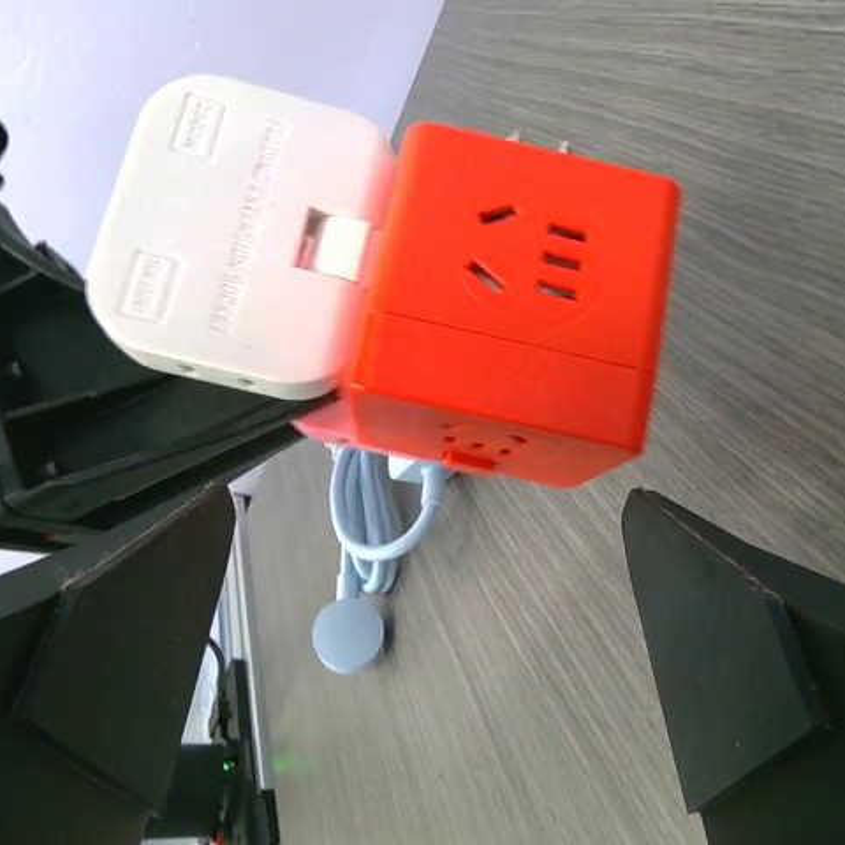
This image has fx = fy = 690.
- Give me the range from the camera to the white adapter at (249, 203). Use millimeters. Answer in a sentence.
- The white adapter at (249, 203) sits 146 millimeters from the camera.
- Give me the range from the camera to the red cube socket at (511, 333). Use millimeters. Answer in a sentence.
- The red cube socket at (511, 333) sits 132 millimeters from the camera.
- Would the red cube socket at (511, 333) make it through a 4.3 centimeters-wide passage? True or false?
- False.
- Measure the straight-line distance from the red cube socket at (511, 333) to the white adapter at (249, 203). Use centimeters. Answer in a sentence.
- The red cube socket at (511, 333) and the white adapter at (249, 203) are 6.4 centimeters apart.
